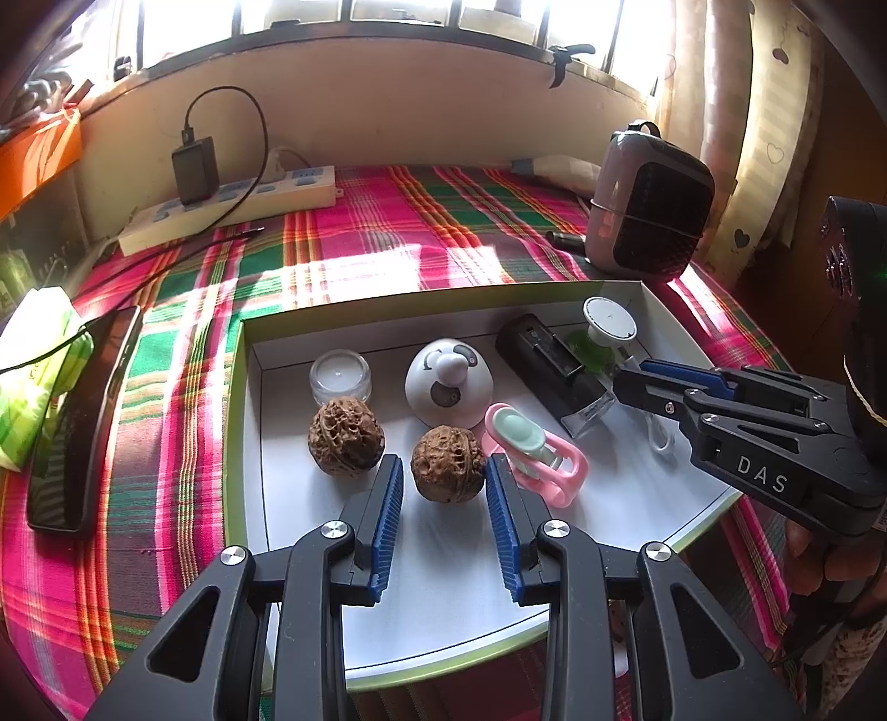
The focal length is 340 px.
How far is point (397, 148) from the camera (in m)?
0.388
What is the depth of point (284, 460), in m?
0.131
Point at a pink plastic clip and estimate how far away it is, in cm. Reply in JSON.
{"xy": [540, 455], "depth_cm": 12.6}
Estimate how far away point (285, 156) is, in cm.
31.8
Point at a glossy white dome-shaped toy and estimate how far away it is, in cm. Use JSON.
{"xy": [448, 382], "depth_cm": 14.4}
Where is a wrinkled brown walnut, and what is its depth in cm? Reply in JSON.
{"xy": [448, 463], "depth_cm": 11.4}
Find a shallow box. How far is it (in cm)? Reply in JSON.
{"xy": [421, 316], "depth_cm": 16.7}
